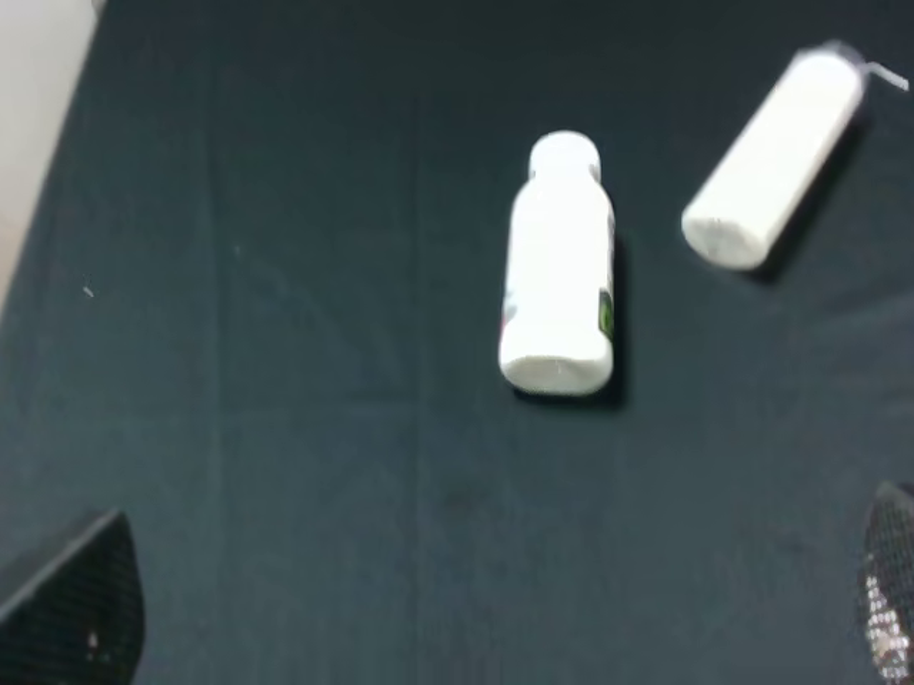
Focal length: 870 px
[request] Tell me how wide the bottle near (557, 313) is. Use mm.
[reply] 55
